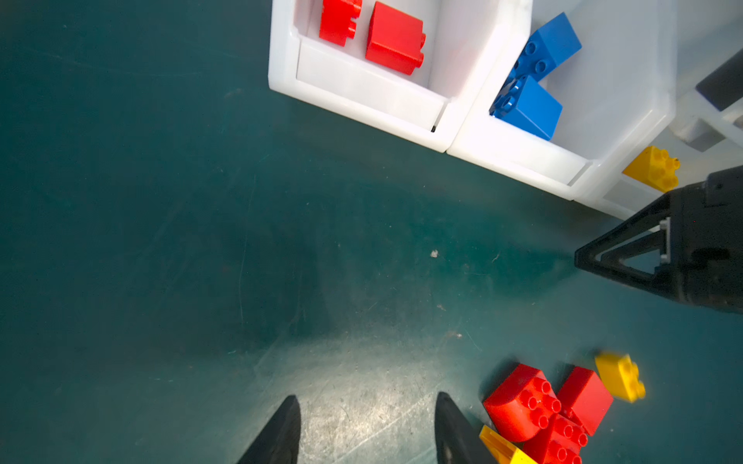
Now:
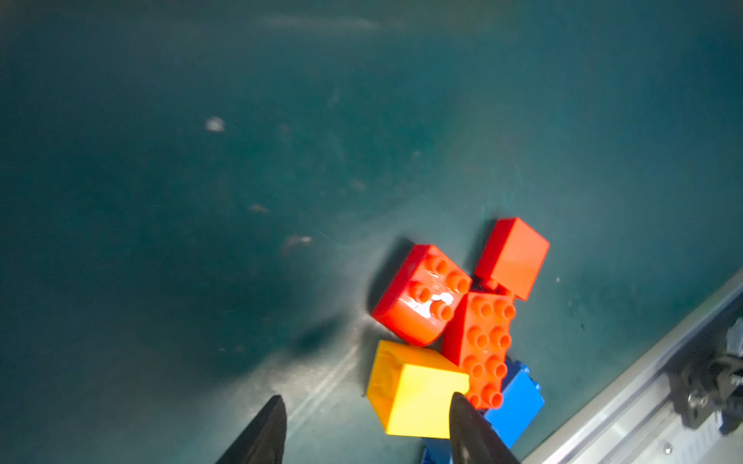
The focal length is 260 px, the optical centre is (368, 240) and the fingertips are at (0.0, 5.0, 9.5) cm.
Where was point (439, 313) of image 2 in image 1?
[538, 420]
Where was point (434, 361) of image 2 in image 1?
[528, 456]
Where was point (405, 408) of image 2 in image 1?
out of view
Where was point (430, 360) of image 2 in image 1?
[526, 454]
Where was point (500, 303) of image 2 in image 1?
[577, 430]
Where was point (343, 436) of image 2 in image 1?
out of view
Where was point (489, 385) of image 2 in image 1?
out of view
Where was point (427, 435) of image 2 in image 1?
out of view
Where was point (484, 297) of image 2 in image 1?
[566, 421]
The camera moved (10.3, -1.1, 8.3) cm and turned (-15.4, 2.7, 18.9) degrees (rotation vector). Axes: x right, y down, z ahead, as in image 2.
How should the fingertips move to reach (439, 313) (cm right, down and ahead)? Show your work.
Match in image 1: (538, 420)
Lens distortion: small
Corrected for the turn = (538, 420) rotated by (15.4, -2.7, -18.9) degrees = (537, 277)
Parallax in x = 537 - 439 = 98 px
Pixels from centre = 537 - 368 = 169 px
Depth = (focal length * move right - pixels from centre * move ahead) / parallax = (260 * 10.3 - 169 * 8.3) / 98 = (2678 - 1402.7) / 98 = 1275.3 / 98 = 13.0 cm
Right of the camera: about 3.6 cm
Down from the camera: about 3.4 cm
Offset = (right, down, depth) - fingertips = (3.6, 3.4, 13.0) - (0.0, 5.0, 9.5) = (3.6, -1.6, 3.5) cm
Would closing now pinch that exact spot? no
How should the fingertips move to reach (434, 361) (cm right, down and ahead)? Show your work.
Match in image 1: (528, 456)
Lens distortion: small
Corrected for the turn = (528, 456) rotated by (15.4, -2.7, -18.9) degrees = (533, 306)
Parallax in x = 533 - 434 = 99 px
Pixels from centre = 533 - 368 = 165 px
Depth = (focal length * move right - pixels from centre * move ahead) / parallax = (260 * 10.3 - 165 * 8.3) / 99 = (2678 - 1369.5) / 99 = 1308.5 / 99 = 13.2 cm
Right of the camera: about 3.4 cm
Down from the camera: about 5.7 cm
Offset = (right, down, depth) - fingertips = (3.4, 5.7, 13.2) - (0.0, 5.0, 9.5) = (3.4, 0.7, 3.7) cm
Would closing now pinch that exact spot? no
